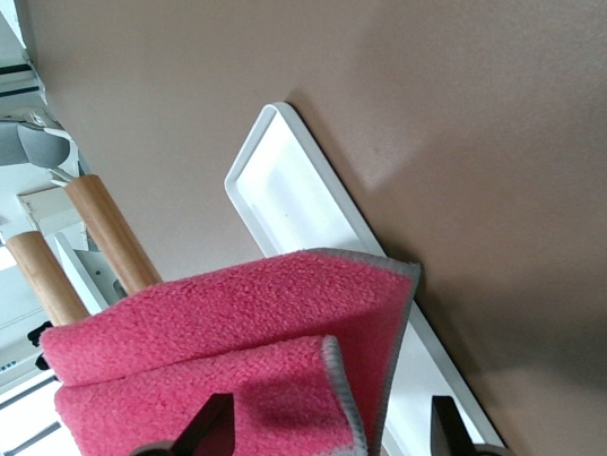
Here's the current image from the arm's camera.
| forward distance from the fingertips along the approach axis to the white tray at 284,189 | 99 mm |
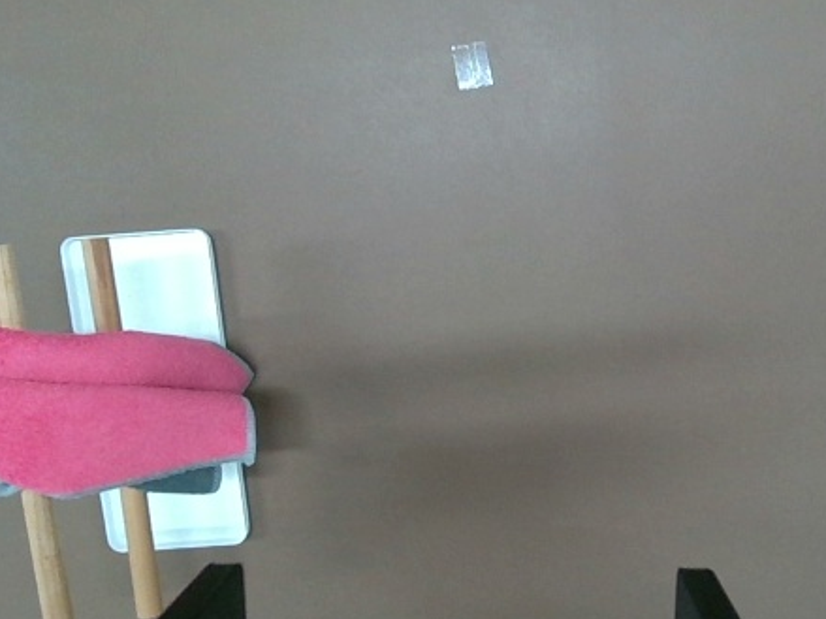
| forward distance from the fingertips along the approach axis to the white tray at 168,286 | 364 mm |
